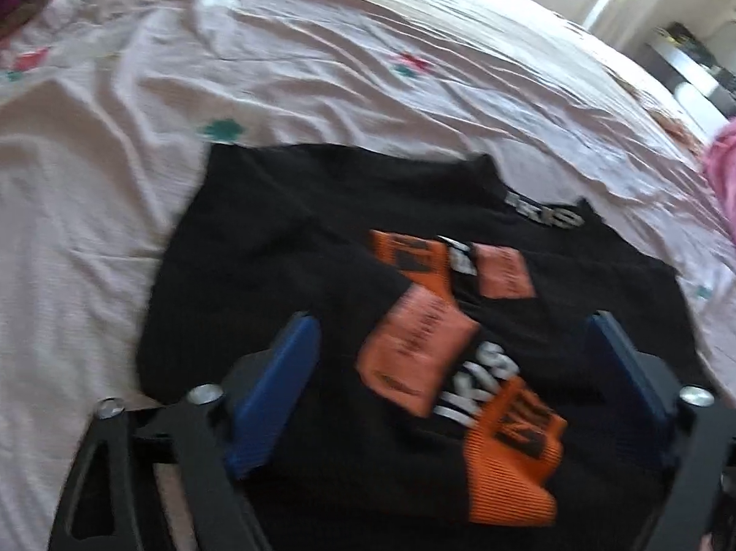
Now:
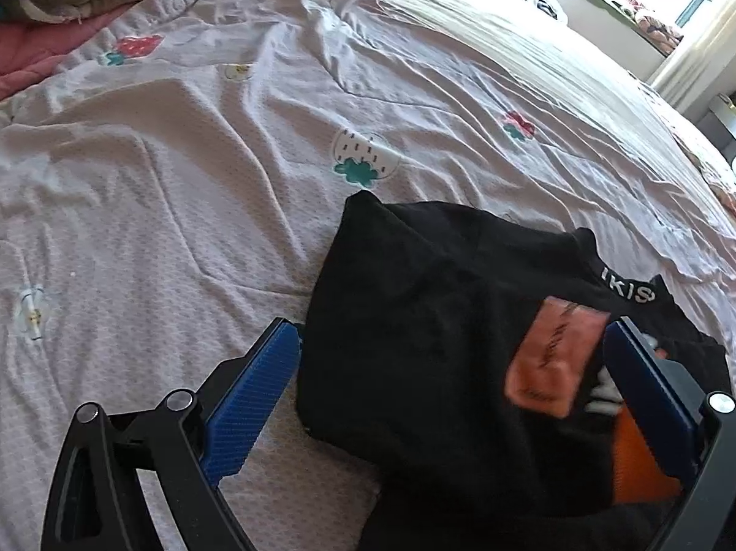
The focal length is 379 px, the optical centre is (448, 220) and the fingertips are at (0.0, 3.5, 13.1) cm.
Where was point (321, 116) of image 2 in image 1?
[188, 84]
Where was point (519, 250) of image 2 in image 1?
[397, 183]
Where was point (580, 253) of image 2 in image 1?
[476, 179]
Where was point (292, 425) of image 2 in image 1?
[134, 382]
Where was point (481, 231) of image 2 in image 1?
[349, 165]
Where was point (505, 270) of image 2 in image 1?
[377, 206]
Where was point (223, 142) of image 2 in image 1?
[94, 126]
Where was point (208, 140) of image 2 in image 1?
[82, 127]
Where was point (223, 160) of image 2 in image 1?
[95, 143]
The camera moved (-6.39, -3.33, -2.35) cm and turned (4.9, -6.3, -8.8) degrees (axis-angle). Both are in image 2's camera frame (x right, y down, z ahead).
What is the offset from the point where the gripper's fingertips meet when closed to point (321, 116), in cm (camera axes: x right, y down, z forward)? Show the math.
In image 1: (188, 84)
Lens distortion: too large to triangulate
Depth ≈ 30.9 cm
Right of the camera ≈ -11.1 cm
Down from the camera ≈ -9.1 cm
Offset = (right, down, depth) - fingertips = (-11.1, -9.1, 30.9) - (0.0, 3.5, 13.1) = (-11.1, -12.6, 17.8) cm
Between the fingers? no
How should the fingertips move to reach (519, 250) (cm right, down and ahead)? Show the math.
In image 1: (397, 183)
Lens distortion: small
With the camera's turn undone = (397, 183) rotated by (-4.9, 6.3, 8.8) degrees = (443, 212)
Parallax in x = 443 - 519 = -76 px
Pixels from centre = 443 - 448 = -5 px
Depth = (focal length * move right - pixels from centre * move ahead) / parallax = (379 * (-6.39) - (-5) * (-2.35)) / (-76) = (-2421.81 - 11.75) / (-76) = -2433.56 / (-76) = 32.0 cm
Right of the camera = (x - centre x) * depth / focal length = (519 - 448) * 32.0 / 379 = 6.0 cm
Down from the camera = (y - centre y) * depth / focal length = (250 - 220) * 32.0 / 379 = 2.5 cm
Offset = (right, down, depth) - fingertips = (6.0, 2.5, 32.0) - (0.0, 3.5, 13.1) = (6.0, -1.0, 18.9) cm
Between the fingers? no
